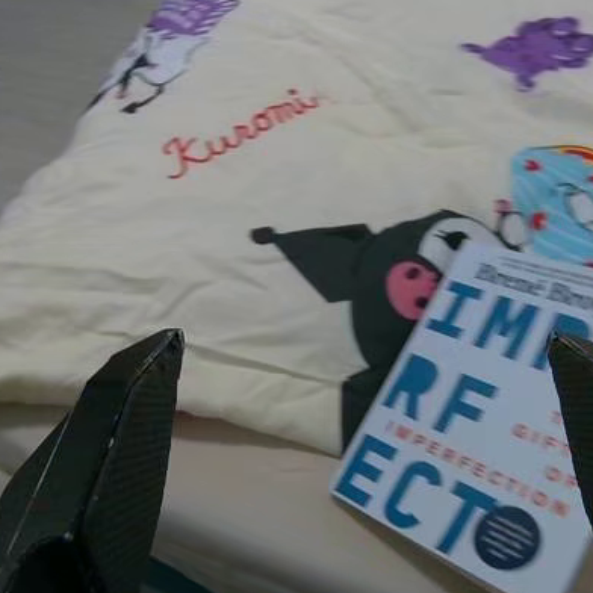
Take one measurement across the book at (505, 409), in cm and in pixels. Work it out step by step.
Actual size: about 19.5 cm
Endpoints: (441, 559), (568, 263)
Size in the image = sqrt((568 - 441)^2 + (559 - 263)^2) = 322 px
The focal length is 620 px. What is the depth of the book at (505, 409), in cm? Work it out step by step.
Distance from the camera = focal length * actual size / size in the image = 620 * 19.5 / 322 = 37.5 cm
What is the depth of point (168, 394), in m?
0.10
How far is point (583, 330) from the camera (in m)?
0.37
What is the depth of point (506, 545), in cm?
31.6
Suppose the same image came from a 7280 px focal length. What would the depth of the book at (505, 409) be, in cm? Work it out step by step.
Distance from the camera = focal length * actual size / size in the image = 7280 * 19.5 / 322 = 440.9 cm
